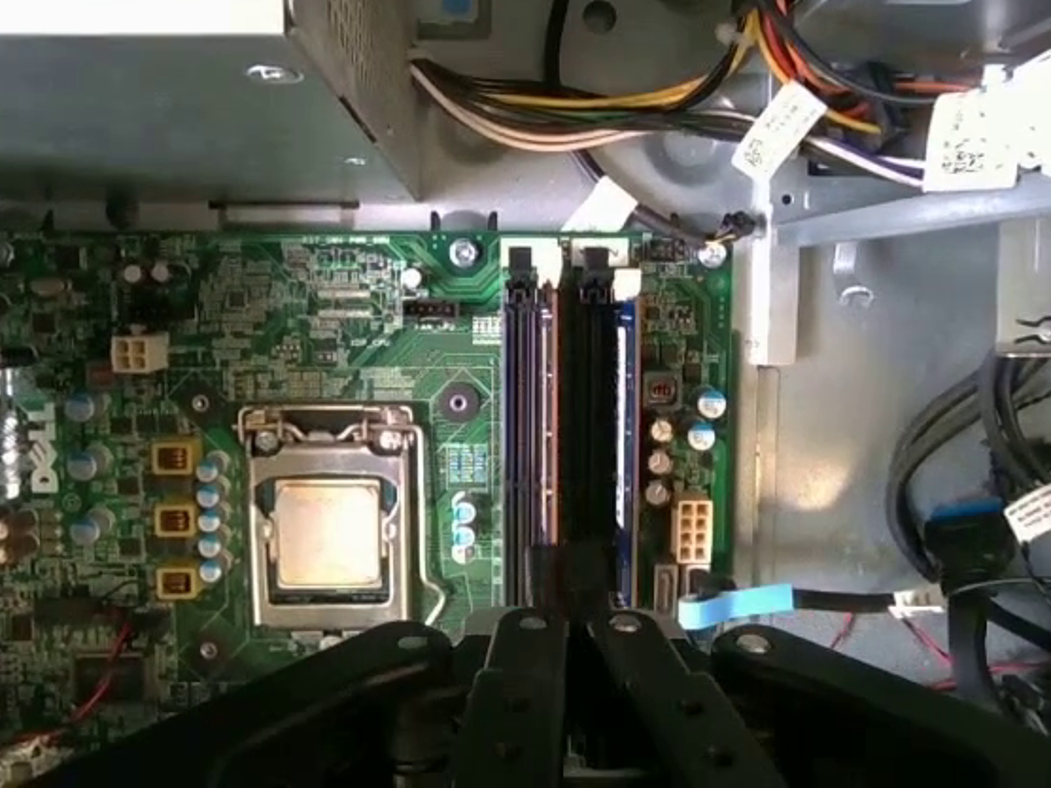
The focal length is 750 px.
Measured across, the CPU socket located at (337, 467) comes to 4.6 centimeters.
